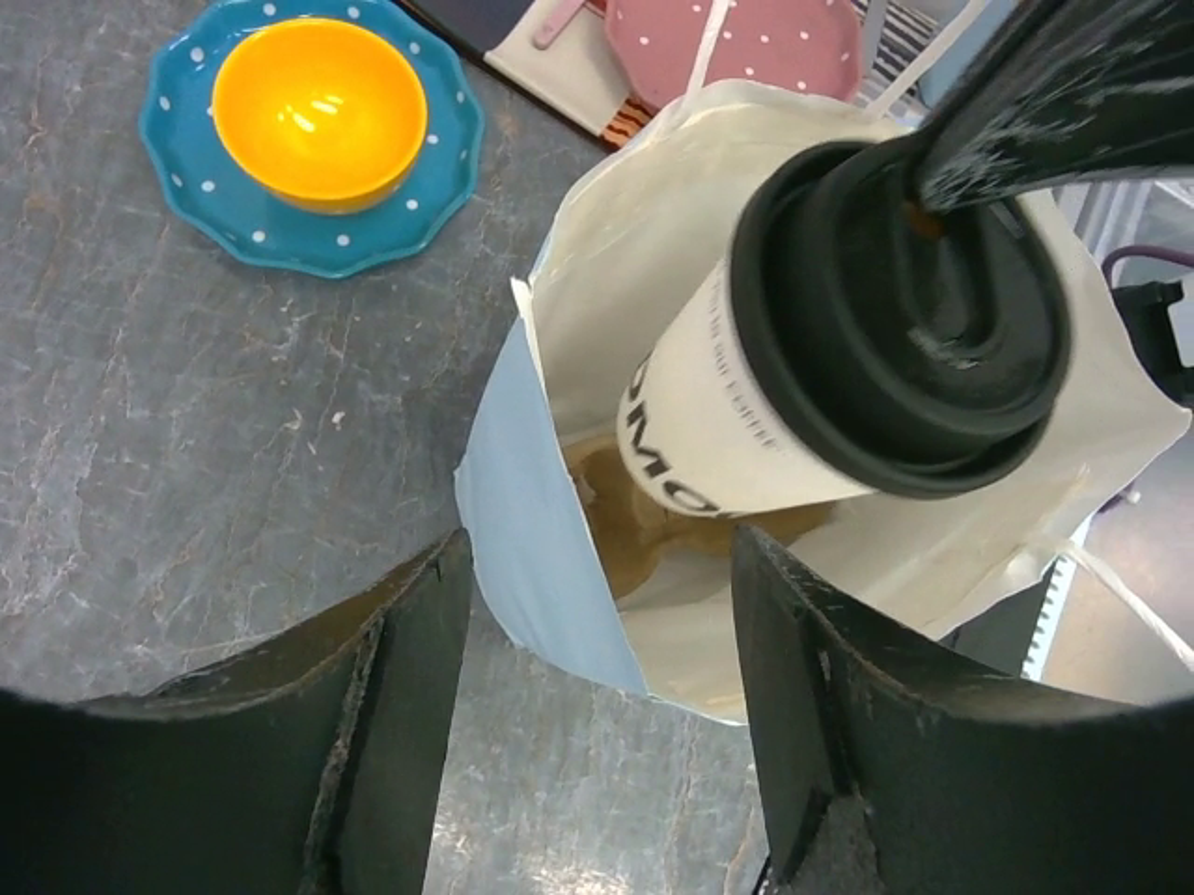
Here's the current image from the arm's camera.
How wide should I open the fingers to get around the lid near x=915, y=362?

0.079 meters.

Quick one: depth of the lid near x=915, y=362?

0.151 meters.

